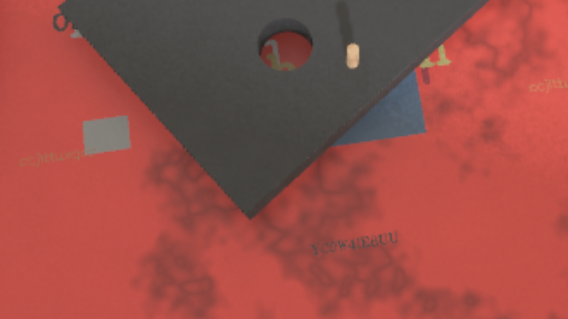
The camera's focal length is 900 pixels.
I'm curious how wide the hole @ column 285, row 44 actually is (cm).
Approx. 2.3 cm

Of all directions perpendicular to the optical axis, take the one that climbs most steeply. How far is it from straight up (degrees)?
Approx. 79 degrees

